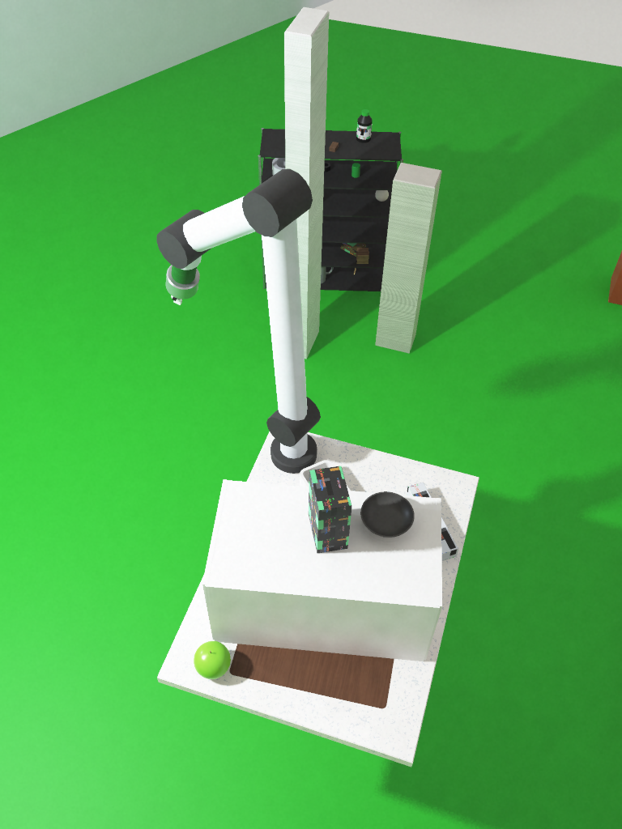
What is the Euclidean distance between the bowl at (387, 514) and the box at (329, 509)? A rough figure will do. 22 centimeters.
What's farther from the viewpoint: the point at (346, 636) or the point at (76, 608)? The point at (76, 608).
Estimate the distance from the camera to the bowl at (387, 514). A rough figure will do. 173 centimeters.
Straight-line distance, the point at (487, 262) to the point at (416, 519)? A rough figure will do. 237 centimeters.
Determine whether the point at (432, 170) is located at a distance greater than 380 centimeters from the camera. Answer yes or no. No.
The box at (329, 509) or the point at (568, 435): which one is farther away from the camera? The point at (568, 435).
